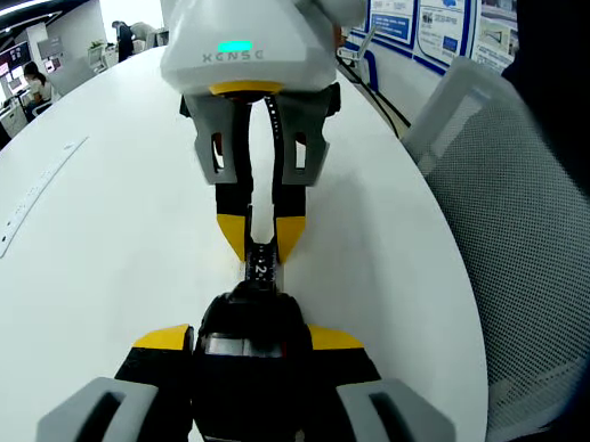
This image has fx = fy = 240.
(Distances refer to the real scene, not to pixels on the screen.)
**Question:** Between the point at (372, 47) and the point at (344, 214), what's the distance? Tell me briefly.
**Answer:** ~326.2cm

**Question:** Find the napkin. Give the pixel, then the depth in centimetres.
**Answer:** I don't see a napkin.

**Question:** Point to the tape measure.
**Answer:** (251, 368)

